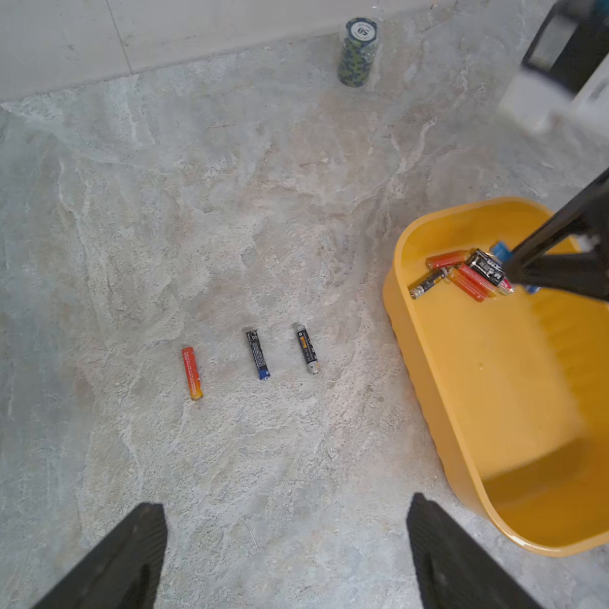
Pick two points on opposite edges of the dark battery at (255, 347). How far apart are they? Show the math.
Real size: about 4.2 cm
Endpoints: (250, 330), (265, 379)
Size in pixels = sqrt((265 - 250)^2 + (379 - 330)^2) = 51 px
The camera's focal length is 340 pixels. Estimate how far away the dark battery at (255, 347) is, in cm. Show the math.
Depth = focal length * real size / size in pixels = 340 * 4.2 / 51 = 28.0 cm
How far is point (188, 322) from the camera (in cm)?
30.6
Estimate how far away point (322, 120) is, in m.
0.382
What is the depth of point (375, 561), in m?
0.263
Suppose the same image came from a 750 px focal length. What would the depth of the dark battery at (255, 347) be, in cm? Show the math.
Depth = focal length * real size / size in pixels = 750 * 4.2 / 51 = 61.8 cm
